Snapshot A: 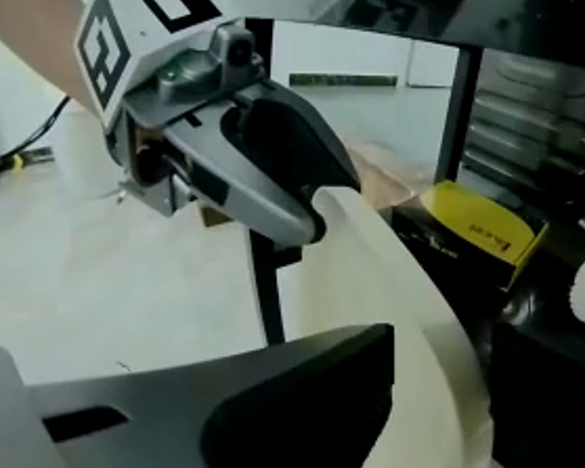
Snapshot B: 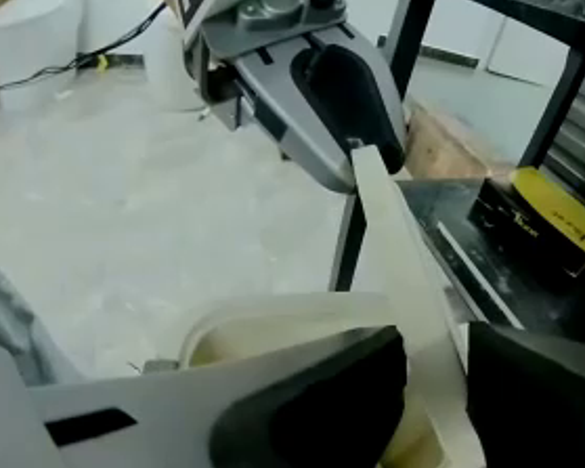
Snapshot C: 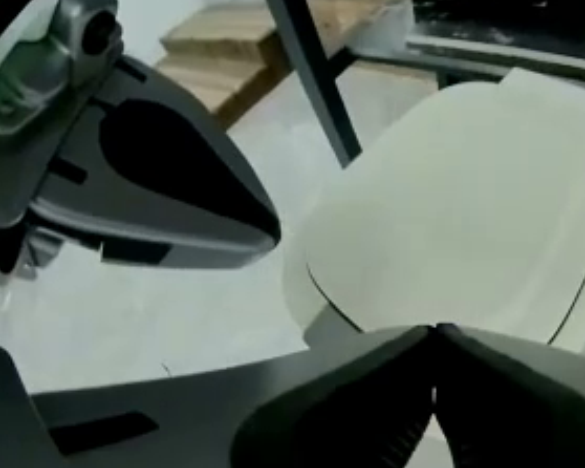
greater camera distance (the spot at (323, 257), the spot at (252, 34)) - the spot at (252, 34)
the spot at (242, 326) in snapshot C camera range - 74.1 centimeters
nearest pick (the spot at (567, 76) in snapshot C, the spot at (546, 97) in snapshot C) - the spot at (546, 97) in snapshot C
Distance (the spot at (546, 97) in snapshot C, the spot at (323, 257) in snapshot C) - 24.5 centimeters
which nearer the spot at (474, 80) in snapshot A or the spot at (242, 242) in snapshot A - the spot at (474, 80) in snapshot A
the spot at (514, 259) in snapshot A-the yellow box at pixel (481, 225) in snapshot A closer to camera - the spot at (514, 259) in snapshot A
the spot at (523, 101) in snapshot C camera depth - 21.2 centimeters
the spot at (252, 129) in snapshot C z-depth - 106.4 centimeters
